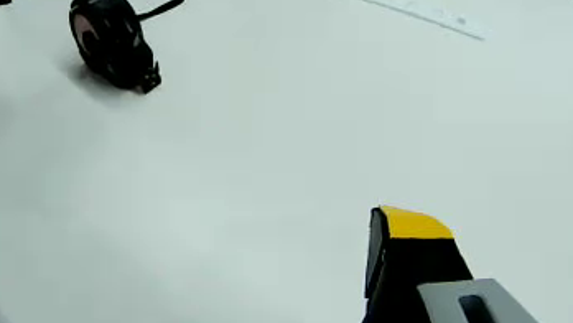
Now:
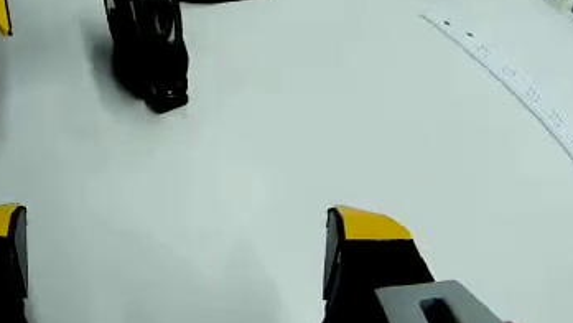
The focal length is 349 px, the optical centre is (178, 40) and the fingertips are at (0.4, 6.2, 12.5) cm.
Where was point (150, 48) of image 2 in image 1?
[126, 48]
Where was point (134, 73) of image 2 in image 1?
[121, 69]
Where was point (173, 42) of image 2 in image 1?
[138, 44]
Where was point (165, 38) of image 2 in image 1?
[133, 41]
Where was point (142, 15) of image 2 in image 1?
[116, 25]
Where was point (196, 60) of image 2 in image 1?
[153, 56]
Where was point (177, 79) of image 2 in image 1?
[150, 67]
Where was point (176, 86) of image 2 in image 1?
[151, 71]
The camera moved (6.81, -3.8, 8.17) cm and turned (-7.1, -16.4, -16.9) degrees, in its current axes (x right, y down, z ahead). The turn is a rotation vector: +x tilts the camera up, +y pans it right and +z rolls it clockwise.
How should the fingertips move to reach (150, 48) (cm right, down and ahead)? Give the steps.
Match in image 1: (126, 48)
Lens distortion: small
With the camera's turn undone = (126, 48) rotated by (7.1, 16.4, 16.9) degrees = (232, 4)
Parallax in x = 232 − 150 = 82 px
Pixels from centre = 232 − 178 = 54 px
Depth = (focal length × move right − pixels from centre × move ahead) ÷ parallax = (349 × 6.81 − 54 × 8.17) ÷ 82 = (2376.69 − 441.18) ÷ 82 = 1935.51 ÷ 82 = 23.6 cm
Right of the camera = (x − centre x) × depth ÷ focal length = (150 − 178) × 23.6 ÷ 349 = -1.9 cm
Down from the camera = (y − centre y) × depth ÷ focal length = (48 − 40) × 23.6 ÷ 349 = 0.5 cm
From the fingertips = (right, down, depth) − fingertips = (-1.9, 0.5, 23.6) − (0.4, 6.2, 12.5) = (-2.3, -5.7, 11.1) cm
Between the fingers? no
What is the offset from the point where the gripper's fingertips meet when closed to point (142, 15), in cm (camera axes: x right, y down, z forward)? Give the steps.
Match in image 1: (116, 25)
Lens distortion: small
With the camera's turn undone = (116, 25) rotated by (7.1, 16.4, 16.9) degrees = (229, -21)
Parallax in x = 229 − 142 = 87 px
Pixels from centre = 229 − 178 = 51 px
Depth = (focal length × move right − pixels from centre × move ahead) ÷ parallax = (349 × 6.81 − 51 × 8.17) ÷ 87 = (2376.69 − 416.67) ÷ 87 = 1960.02 ÷ 87 = 22.5 cm
Right of the camera = (x − centre x) × depth ÷ focal length = (142 − 178) × 22.5 ÷ 349 = -2.3 cm
Down from the camera = (y − centre y) × depth ÷ focal length = (15 − 40) × 22.5 ÷ 349 = -1.6 cm
From the fingertips = (right, down, depth) − fingertips = (-2.3, -1.6, 22.5) − (0.4, 6.2, 12.5) = (-2.7, -7.8, 10.0) cm
Between the fingers? no
